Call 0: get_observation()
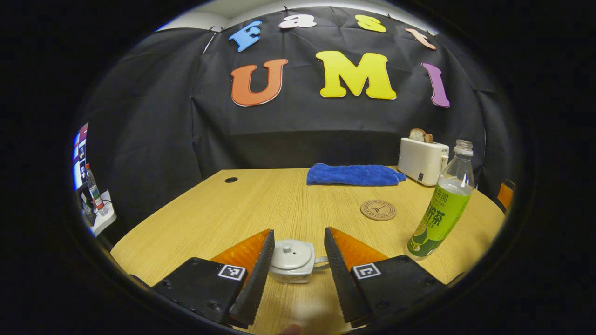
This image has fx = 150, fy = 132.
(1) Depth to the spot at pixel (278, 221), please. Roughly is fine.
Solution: Approximately 30 cm.
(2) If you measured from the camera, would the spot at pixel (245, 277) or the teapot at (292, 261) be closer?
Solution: The spot at pixel (245, 277) is in front.
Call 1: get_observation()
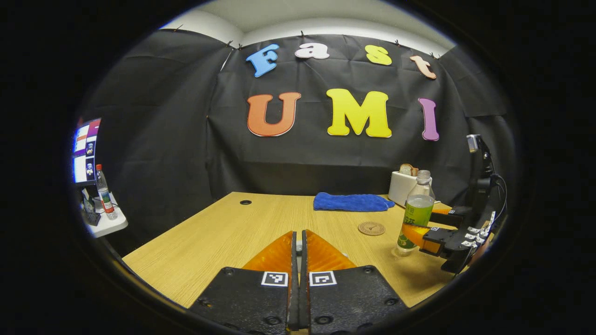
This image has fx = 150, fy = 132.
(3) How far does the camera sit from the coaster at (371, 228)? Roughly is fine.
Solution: I'd estimate 39 cm.
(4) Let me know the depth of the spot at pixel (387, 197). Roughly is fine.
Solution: Maybe 66 cm.
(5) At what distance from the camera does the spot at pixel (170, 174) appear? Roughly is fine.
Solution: About 59 cm from the camera.
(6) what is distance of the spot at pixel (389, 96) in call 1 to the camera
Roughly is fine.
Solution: The camera is 65 cm from the spot at pixel (389, 96) in call 1.
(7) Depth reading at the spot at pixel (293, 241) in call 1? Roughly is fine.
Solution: Estimated at 12 cm.
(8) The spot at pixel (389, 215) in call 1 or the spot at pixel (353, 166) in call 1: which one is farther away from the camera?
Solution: I think the spot at pixel (353, 166) in call 1.
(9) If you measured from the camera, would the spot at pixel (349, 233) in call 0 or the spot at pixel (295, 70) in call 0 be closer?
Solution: The spot at pixel (349, 233) in call 0 is in front.
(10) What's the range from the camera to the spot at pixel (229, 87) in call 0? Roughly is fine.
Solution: The depth is 63 cm.
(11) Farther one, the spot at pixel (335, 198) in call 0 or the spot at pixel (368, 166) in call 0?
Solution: The spot at pixel (368, 166) in call 0.
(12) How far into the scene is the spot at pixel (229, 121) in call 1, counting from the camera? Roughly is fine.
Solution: I'd say 79 cm.
